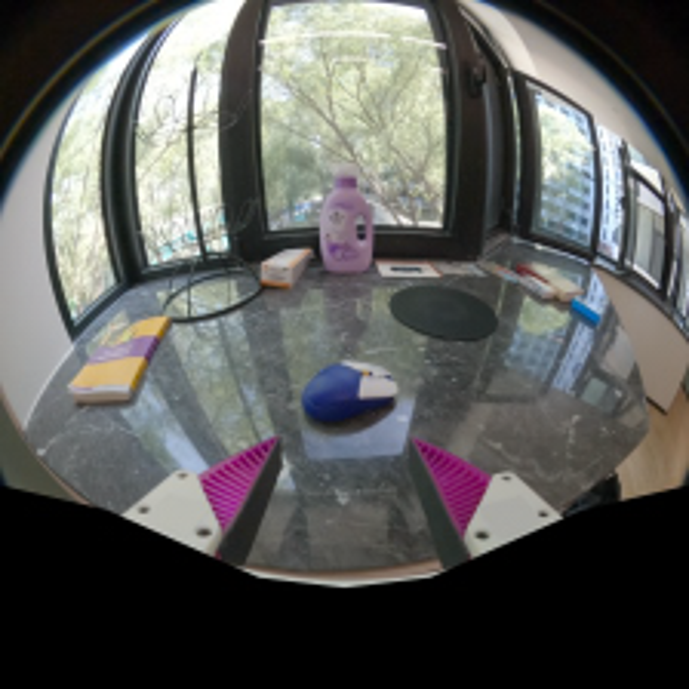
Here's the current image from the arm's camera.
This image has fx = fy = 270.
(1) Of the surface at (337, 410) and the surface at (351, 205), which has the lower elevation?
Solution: The surface at (337, 410).
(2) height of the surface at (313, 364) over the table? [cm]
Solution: 0.0cm.
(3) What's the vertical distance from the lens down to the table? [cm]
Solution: 23.2cm.
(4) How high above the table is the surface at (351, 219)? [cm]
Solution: 13.8cm.
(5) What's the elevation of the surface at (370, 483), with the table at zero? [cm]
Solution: 0.0cm.
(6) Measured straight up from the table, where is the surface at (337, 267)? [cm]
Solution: 1.7cm.
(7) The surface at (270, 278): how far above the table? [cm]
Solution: 2.5cm.
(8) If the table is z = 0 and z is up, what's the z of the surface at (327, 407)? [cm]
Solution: 2.2cm.
